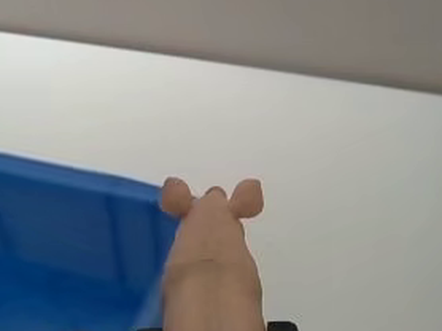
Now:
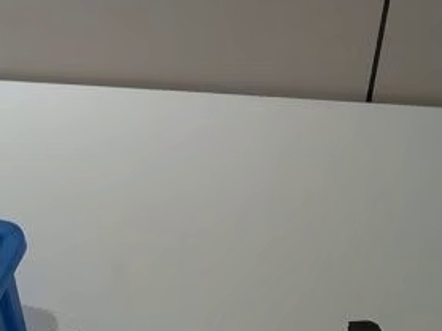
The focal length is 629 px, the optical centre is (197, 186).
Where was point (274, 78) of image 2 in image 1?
[434, 75]
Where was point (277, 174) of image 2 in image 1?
[437, 174]
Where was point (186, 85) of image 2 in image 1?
[341, 74]
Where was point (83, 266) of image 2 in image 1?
hidden
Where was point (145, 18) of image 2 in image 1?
[309, 2]
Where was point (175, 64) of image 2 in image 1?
[333, 52]
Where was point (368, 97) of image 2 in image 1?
out of view
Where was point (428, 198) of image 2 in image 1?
out of view
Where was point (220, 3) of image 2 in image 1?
out of view
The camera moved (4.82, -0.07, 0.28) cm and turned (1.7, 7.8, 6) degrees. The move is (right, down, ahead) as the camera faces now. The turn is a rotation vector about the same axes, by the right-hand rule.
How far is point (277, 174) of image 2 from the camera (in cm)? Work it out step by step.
Match in image 1: (437, 174)
Lens distortion: small
Corrected for the turn = (437, 174) rotated by (-1.7, -7.8, -6) degrees = (342, 173)
Parallax in x = 342 - 277 = 65 px
Pixels from centre = 342 - 197 = 145 px
Depth = (focal length × move right - pixels from centre × move ahead) / parallax = (629 × 4.82 - 145 × 0.28) / 65 = (3031.78 - 40.6) / 65 = 2991.18 / 65 = 46.0 cm
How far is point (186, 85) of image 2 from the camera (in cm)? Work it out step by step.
Match in image 1: (341, 74)
Lens distortion: small
Corrected for the turn = (341, 74) rotated by (-1.7, -7.8, -6) degrees = (242, 86)
Parallax in x = 242 - 186 = 56 px
Pixels from centre = 242 - 197 = 45 px
Depth = (focal length × move right - pixels from centre × move ahead) / parallax = (629 × 4.82 - 45 × 0.28) / 56 = (3031.78 - 12.6) / 56 = 3019.18 / 56 = 53.9 cm
